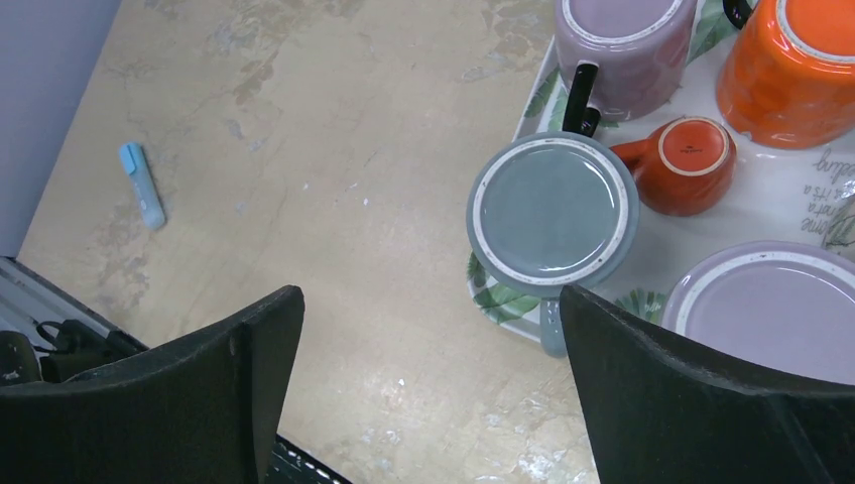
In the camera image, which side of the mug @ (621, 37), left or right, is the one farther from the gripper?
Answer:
right
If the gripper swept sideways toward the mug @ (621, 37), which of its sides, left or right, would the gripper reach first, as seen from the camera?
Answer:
left
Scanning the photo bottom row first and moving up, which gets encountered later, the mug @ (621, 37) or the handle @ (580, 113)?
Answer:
the mug
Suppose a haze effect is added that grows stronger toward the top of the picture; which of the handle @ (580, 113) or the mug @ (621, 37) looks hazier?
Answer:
the mug
